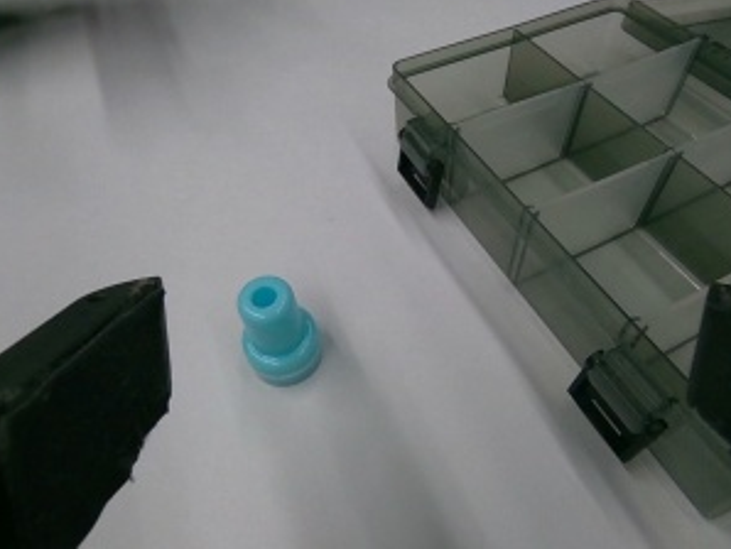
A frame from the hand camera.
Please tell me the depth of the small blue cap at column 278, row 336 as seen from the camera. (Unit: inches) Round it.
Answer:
Approximately 7 inches.
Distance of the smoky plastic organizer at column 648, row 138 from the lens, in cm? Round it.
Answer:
Approximately 20 centimeters.
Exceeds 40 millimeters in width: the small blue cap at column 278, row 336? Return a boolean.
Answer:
False
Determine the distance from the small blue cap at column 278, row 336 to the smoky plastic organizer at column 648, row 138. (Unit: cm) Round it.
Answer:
Approximately 15 centimeters.
